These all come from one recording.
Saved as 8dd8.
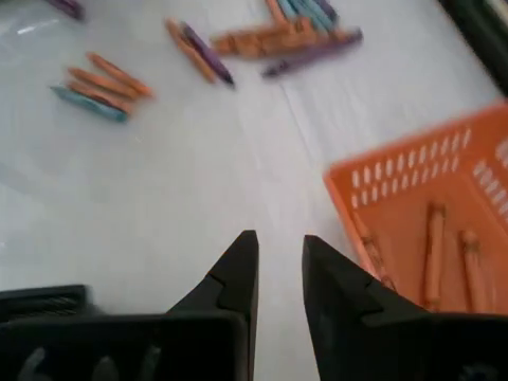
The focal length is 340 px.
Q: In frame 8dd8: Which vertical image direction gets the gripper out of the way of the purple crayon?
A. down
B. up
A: A. down
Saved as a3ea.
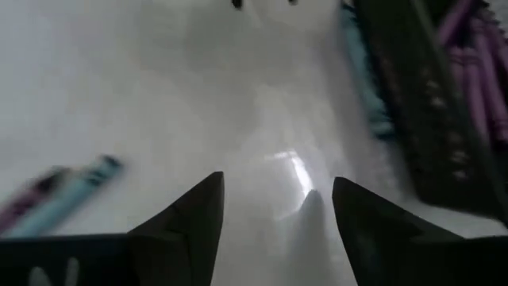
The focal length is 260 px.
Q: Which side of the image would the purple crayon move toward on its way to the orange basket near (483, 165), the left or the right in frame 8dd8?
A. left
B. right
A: B. right
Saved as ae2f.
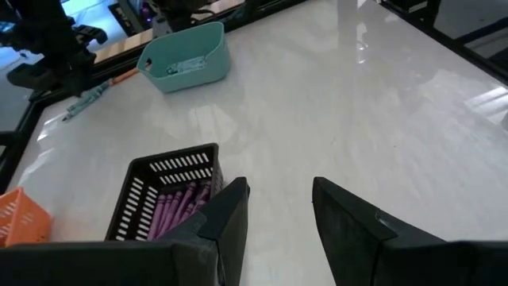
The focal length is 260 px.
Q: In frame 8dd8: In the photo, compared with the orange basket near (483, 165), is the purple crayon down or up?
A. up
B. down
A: A. up
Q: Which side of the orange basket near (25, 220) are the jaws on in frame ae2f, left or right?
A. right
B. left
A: A. right
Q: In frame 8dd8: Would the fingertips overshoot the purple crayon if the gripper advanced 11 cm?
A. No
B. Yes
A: A. No
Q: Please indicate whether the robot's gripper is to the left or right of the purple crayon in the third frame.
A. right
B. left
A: A. right
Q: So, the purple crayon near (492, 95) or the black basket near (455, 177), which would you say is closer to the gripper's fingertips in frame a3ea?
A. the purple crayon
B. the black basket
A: B. the black basket
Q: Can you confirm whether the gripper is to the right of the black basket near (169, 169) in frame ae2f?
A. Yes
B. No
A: A. Yes
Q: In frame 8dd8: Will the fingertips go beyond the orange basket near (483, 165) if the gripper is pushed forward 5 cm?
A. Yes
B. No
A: B. No
